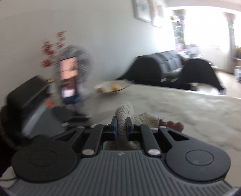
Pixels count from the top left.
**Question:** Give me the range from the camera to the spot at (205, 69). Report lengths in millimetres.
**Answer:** 800 millimetres.

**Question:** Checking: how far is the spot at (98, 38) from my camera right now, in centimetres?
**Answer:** 89.8 centimetres.

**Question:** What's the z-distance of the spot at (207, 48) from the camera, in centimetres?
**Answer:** 296.6 centimetres.

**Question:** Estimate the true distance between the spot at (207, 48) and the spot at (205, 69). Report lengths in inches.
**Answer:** 140.4 inches.

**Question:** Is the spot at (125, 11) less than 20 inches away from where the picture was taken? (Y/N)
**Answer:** N.

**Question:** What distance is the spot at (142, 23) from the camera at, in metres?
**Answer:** 1.412 metres.

